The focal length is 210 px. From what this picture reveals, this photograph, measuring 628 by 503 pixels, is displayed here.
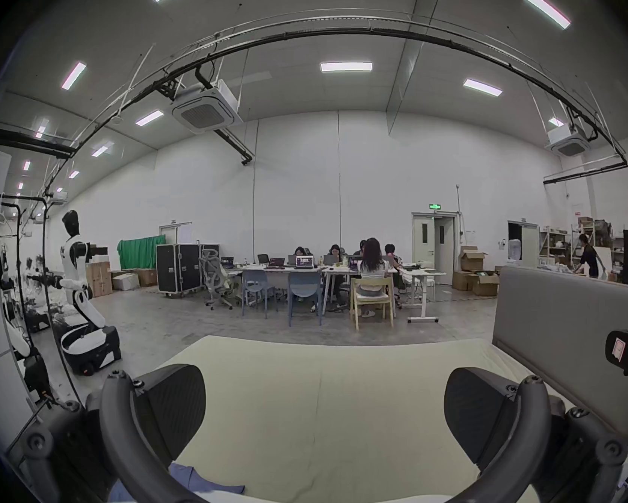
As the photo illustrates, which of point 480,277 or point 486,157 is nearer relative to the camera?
point 480,277

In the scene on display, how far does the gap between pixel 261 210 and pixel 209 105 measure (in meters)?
3.727

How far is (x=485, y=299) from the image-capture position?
146.62 inches

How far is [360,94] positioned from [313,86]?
4.340 feet

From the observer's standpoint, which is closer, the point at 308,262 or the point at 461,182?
the point at 308,262

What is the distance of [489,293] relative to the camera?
3951mm

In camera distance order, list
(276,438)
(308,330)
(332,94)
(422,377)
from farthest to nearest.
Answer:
1. (332,94)
2. (308,330)
3. (422,377)
4. (276,438)

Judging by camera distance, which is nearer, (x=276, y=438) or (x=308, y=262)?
(x=276, y=438)

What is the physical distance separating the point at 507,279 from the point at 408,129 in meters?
6.258

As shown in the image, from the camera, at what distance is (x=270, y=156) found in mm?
6058

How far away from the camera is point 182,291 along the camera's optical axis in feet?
14.848

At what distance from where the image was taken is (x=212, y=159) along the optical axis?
6335 mm

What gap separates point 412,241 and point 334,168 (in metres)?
3.017

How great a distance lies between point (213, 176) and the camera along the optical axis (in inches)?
249.22

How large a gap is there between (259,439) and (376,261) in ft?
7.943

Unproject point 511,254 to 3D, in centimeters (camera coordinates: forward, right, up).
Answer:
(324.2, 417.3, 1.3)

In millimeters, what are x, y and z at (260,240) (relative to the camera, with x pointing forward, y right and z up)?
(6117, -1571, 321)

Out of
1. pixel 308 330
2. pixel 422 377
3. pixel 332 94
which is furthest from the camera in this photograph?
pixel 332 94

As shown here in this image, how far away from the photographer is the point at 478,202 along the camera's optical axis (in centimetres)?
524.7

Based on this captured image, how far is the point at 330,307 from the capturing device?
155.28 inches

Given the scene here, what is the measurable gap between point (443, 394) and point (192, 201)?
7.796 m

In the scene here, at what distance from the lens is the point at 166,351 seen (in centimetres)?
195.7

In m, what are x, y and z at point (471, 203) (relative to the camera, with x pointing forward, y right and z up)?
(5.282, 4.765, 1.558)
